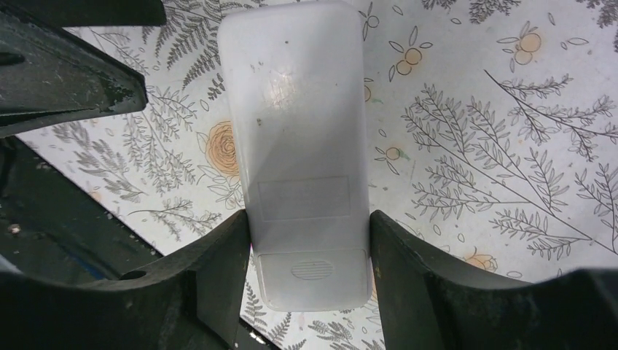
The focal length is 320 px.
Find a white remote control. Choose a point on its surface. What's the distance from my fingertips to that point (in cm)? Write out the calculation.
Where the fingertips would meet: at (310, 217), depth ~ 14.9 cm
White remote control: at (290, 45), depth ~ 11.3 cm
Forward = object depth - fingertip depth = 11.3 - 14.9 = -3.6 cm
Right of the fingertips ~ -0.7 cm
Down from the fingertips ~ -6.6 cm
Straight-line distance = sqrt(forward**2 + right**2 + down**2) = sqrt((-3.6)**2 + (-0.7)**2 + (-6.6)**2) = 7.6 cm
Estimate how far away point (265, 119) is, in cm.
12.1
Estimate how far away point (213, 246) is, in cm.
9.8
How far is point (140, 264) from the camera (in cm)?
27.0
